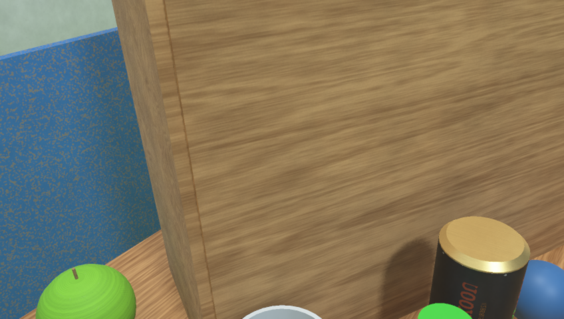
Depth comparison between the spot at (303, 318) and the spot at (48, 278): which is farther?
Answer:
the spot at (48, 278)
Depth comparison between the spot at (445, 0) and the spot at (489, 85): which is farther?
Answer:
the spot at (489, 85)
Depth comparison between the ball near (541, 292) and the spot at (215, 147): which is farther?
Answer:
the ball near (541, 292)
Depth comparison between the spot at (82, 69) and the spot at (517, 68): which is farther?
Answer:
the spot at (82, 69)
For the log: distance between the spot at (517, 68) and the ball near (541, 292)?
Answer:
17.5 centimetres
